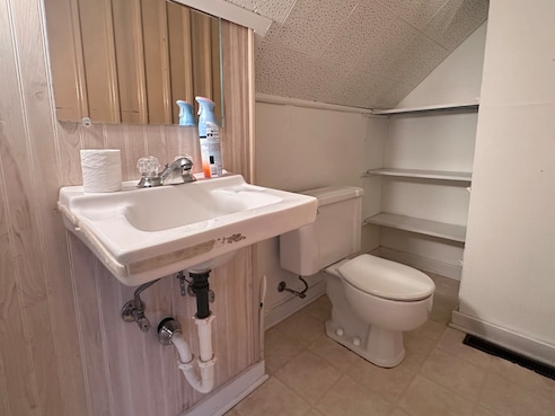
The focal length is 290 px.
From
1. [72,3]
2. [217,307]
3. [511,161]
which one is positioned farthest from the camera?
[511,161]

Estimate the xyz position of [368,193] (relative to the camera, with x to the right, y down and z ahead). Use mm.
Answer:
(739, -129, 2299)

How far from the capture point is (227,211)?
3.16ft

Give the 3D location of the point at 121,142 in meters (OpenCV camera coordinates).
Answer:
(-0.46, -0.20, 0.83)

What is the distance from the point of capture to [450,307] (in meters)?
1.88

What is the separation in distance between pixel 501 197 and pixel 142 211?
63.1 inches

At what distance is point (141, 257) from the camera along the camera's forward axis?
0.50m

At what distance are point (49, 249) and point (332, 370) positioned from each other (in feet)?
4.17

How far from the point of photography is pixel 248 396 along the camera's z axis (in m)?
1.30

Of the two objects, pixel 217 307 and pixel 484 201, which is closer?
pixel 217 307

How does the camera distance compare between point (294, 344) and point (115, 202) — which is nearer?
point (115, 202)

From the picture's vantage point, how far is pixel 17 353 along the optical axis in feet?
2.52

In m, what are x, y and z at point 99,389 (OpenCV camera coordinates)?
(-0.53, 0.54, 0.91)

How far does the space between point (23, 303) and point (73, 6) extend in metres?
0.77

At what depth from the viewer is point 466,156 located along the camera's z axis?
197cm

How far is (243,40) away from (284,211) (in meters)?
0.72

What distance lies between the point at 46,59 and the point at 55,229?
43 centimetres

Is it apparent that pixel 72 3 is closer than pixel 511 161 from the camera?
Yes

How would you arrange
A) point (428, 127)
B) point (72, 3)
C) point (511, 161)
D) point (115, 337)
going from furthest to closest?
point (428, 127) > point (511, 161) > point (115, 337) > point (72, 3)

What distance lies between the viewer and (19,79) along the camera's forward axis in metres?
0.66

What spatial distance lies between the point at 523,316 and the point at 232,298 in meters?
1.45

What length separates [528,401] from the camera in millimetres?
1240

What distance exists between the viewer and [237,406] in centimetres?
126
